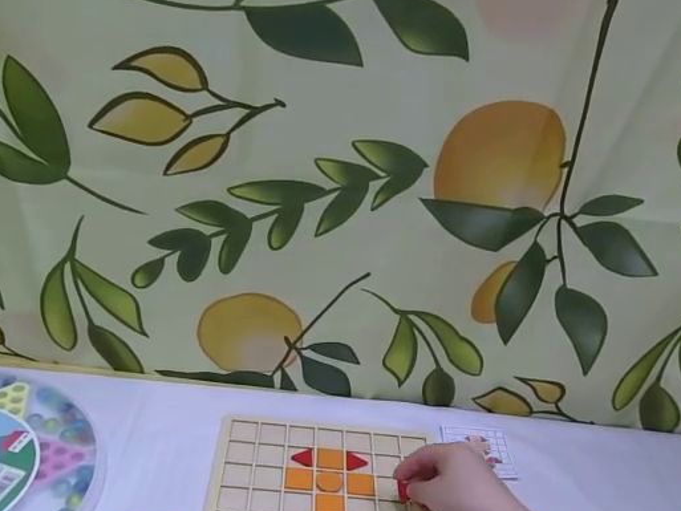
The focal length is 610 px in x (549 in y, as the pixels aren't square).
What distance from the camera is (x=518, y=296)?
599 mm

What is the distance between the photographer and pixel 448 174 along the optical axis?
0.524 metres

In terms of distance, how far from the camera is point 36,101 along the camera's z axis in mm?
487

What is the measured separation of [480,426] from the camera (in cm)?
66.6

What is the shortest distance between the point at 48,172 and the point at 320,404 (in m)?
0.371

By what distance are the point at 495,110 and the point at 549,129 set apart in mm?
44

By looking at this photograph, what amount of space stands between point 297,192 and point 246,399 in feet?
0.876

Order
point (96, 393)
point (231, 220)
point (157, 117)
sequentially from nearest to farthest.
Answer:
point (157, 117) < point (231, 220) < point (96, 393)

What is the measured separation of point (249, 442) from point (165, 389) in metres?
0.123

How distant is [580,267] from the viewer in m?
0.581

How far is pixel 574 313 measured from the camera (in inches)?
23.99

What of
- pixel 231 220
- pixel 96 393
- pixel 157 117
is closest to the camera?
pixel 157 117

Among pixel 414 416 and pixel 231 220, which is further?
pixel 414 416

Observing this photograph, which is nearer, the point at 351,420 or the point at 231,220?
the point at 231,220

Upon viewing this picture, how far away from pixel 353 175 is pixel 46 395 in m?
0.397

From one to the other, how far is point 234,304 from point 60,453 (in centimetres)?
22.6

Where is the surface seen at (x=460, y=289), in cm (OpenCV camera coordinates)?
(11.2, 3.6, 58.4)

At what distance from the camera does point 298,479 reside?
1.842 ft

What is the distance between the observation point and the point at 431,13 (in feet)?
1.492

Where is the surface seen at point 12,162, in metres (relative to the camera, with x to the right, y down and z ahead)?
(-0.276, -0.086, 0.520)

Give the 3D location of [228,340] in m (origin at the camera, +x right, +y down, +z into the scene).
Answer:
(-0.120, 0.100, 0.641)

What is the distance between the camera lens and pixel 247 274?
59.4cm
